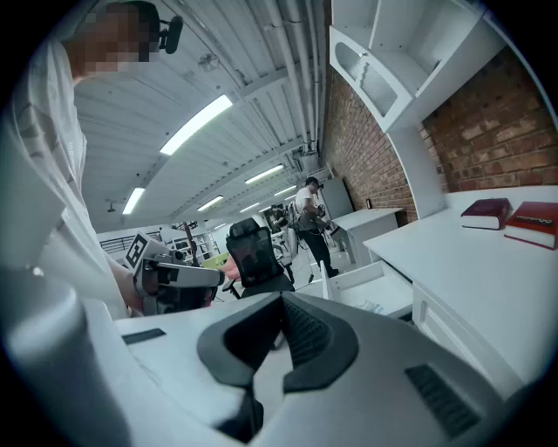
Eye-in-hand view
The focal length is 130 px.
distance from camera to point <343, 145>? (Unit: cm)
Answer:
181
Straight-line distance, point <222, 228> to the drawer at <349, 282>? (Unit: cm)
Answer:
433
